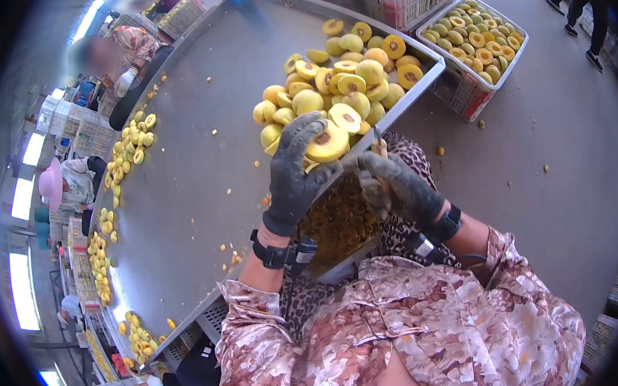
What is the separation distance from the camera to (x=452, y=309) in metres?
0.161

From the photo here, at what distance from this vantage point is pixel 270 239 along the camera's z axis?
1.017 ft

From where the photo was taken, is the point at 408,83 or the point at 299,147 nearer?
the point at 299,147

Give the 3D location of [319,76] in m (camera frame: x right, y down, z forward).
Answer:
(0.021, -0.267, 0.455)

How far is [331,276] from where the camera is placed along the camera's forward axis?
582 millimetres

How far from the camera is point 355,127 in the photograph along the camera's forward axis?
391 millimetres

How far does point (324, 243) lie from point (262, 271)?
17.14 inches

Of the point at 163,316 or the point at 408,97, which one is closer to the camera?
the point at 408,97

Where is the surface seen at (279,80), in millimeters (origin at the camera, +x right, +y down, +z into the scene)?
(-96, -348, 618)

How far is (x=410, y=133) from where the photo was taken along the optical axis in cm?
84.7

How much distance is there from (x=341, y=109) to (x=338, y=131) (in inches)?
4.46

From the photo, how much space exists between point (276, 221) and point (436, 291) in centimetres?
22.8

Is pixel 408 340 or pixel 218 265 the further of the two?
pixel 218 265

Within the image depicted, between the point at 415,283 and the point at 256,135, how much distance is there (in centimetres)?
52.0

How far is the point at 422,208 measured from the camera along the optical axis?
28.8cm

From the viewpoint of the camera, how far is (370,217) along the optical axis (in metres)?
0.696

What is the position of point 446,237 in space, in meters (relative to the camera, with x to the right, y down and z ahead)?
(0.207, 0.070, 0.282)

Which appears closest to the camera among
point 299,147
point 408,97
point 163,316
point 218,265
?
point 299,147

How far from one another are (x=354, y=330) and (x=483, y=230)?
0.250 metres

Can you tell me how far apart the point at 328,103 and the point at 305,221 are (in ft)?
1.399

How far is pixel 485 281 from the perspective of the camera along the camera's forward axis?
24.8cm

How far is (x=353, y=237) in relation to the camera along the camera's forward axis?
27.91 inches

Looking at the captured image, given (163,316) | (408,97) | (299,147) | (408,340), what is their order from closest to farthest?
(408,340)
(299,147)
(408,97)
(163,316)
